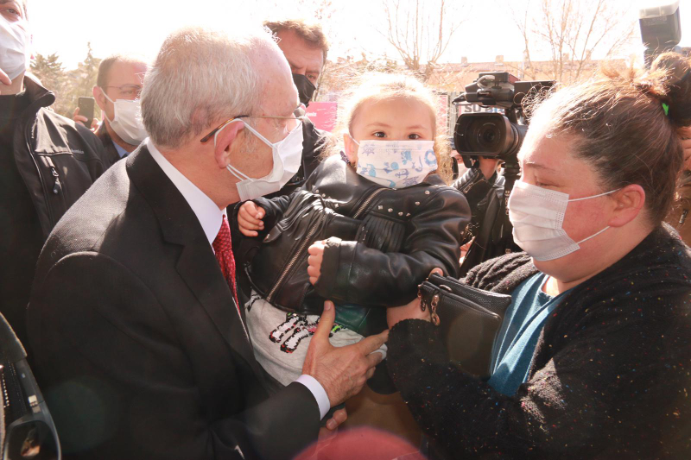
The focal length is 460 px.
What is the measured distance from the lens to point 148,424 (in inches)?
51.6

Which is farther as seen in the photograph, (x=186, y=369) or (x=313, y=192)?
(x=313, y=192)

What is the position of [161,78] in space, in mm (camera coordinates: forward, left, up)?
(1613, 650, 536)

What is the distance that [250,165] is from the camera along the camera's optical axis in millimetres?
1797

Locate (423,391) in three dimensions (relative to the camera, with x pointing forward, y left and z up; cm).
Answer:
(148, -25, -52)

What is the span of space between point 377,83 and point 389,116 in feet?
0.89

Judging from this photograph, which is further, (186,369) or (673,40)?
(673,40)

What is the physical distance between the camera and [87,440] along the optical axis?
4.39 feet

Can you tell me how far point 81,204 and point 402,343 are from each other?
1222 mm

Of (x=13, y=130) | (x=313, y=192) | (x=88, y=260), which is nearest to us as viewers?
(x=88, y=260)

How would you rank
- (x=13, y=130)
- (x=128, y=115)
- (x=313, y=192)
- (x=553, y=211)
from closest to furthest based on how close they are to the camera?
(x=553, y=211)
(x=313, y=192)
(x=13, y=130)
(x=128, y=115)

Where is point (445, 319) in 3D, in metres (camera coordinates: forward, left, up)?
(1.57, -0.34, -0.31)

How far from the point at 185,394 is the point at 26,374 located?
0.44 metres

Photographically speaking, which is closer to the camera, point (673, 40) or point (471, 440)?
point (471, 440)

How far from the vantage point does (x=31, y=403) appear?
1044 millimetres

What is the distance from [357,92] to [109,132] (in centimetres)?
263

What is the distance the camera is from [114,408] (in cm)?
130

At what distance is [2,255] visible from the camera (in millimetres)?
2621

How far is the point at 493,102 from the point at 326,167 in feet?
4.45

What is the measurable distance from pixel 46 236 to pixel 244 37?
6.14 feet

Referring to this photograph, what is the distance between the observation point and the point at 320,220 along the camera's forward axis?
2045 millimetres

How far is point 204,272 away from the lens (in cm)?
156

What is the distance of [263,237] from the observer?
2314mm
